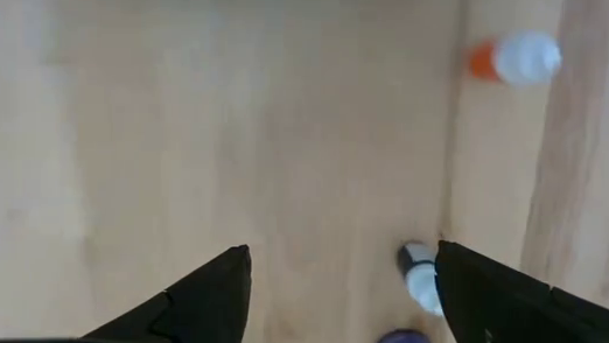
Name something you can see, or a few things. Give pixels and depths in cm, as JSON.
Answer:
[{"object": "orange bottle", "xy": [517, 58], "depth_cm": 14.6}]

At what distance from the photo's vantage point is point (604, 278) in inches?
8.12

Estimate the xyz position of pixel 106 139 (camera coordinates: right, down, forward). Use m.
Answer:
(-0.098, -0.016, 0.187)

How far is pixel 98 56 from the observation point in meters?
0.176

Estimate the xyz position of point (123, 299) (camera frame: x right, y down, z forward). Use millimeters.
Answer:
(-103, 73, 211)

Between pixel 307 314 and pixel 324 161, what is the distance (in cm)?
9.1

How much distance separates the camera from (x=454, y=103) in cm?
18.1

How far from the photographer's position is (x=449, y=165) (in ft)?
0.621

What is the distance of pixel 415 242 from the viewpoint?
20.0 cm

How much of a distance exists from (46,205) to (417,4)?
209 mm

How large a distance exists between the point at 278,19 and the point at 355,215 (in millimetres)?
102

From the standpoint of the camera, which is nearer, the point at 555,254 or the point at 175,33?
the point at 175,33

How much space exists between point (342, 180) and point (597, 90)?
129 mm

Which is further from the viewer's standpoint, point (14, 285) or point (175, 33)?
point (14, 285)

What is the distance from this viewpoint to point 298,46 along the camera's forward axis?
175mm

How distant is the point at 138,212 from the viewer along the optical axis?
197mm

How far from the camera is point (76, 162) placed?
190 mm

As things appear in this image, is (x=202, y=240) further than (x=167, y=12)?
Yes
